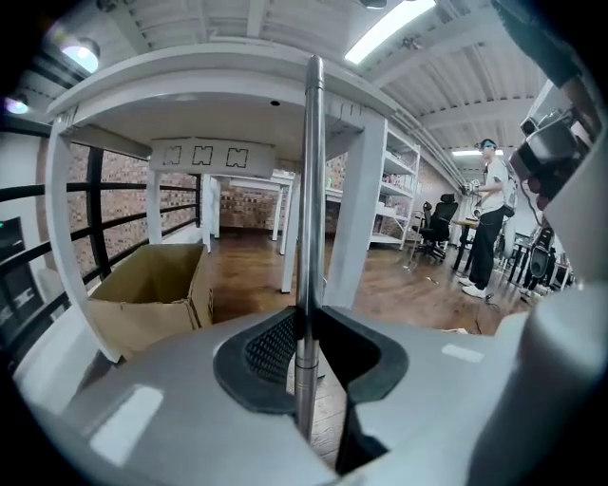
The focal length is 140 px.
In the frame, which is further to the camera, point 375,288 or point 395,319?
point 375,288

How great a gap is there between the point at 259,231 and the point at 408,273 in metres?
1.892

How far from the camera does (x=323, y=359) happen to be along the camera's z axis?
0.327 m

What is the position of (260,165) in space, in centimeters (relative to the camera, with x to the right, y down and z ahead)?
(-15.9, -26.5, 46.6)

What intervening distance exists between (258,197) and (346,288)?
5.951 ft

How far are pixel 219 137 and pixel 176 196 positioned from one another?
1.734m

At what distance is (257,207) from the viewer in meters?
1.845

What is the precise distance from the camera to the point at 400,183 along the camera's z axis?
200.7cm

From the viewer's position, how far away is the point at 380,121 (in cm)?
19.9

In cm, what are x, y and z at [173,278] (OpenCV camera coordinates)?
(-60.8, 17.9, 51.1)

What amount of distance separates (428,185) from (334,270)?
4.646 m

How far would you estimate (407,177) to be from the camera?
272.2 cm

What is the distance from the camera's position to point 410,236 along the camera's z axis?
3299 millimetres

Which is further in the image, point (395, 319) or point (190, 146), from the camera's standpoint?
point (395, 319)

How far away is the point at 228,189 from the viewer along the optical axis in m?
1.653

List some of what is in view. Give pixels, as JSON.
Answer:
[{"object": "person", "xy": [489, 219]}, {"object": "shaft", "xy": [310, 172]}]

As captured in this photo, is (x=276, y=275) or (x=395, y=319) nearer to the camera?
(x=395, y=319)

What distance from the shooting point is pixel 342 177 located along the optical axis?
216.8cm
